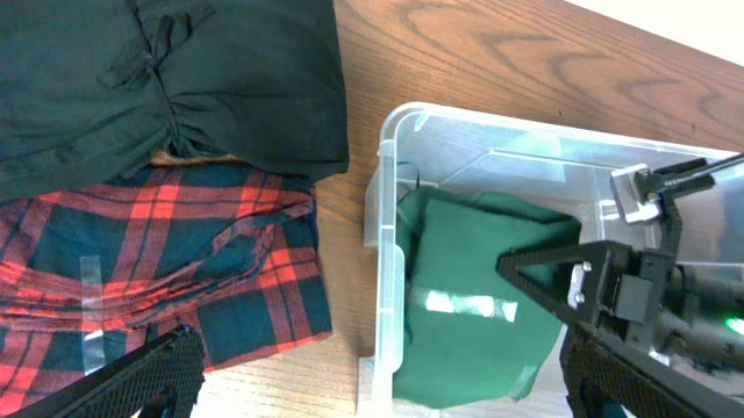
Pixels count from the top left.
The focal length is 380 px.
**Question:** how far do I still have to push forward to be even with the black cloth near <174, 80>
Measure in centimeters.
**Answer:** ~24.4 cm

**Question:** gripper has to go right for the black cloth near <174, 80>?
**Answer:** no

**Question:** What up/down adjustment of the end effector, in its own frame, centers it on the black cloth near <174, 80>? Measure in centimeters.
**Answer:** up 3.3 cm

